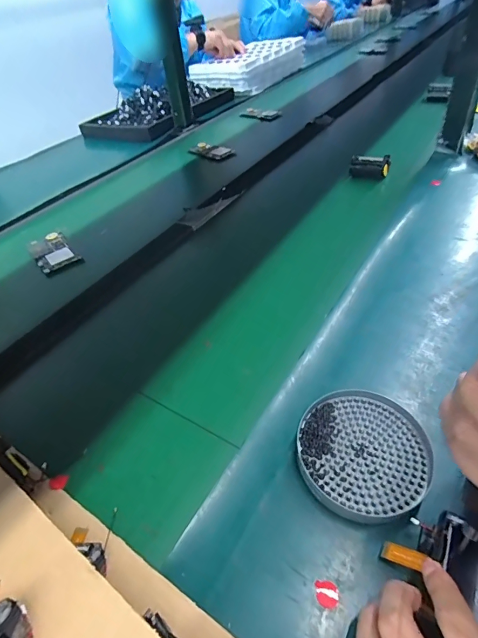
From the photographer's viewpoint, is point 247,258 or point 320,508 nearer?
point 320,508

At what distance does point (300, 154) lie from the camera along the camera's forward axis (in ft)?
3.38

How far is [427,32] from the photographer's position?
71.82 inches

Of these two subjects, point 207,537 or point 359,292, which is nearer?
point 207,537

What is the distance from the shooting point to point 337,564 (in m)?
0.28

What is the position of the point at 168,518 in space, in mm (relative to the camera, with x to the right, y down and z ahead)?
(-62, 176, 329)

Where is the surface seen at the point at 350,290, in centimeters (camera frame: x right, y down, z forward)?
(14.8, -3.8, 49.4)

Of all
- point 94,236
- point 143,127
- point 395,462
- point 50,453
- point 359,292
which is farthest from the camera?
point 143,127

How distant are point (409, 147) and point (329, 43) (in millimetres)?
1160

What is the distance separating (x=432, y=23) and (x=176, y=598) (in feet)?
8.39

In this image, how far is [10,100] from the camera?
2222 mm

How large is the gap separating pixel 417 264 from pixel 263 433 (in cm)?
33.9

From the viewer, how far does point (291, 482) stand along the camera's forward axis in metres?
0.33

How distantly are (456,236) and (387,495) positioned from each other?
16.93 inches

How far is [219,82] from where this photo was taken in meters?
1.25

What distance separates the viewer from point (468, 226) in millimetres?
583

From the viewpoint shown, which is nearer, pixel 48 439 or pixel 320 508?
pixel 320 508

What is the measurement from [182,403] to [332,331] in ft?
0.64

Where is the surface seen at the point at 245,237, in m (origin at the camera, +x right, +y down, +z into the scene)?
(0.017, -0.200, 0.921)

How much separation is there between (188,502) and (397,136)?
1.24 meters

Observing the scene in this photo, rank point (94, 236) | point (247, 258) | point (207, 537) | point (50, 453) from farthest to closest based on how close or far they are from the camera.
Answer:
point (247, 258) → point (94, 236) → point (50, 453) → point (207, 537)

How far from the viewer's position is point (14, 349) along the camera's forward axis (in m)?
0.48

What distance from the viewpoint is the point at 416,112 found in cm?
106.3
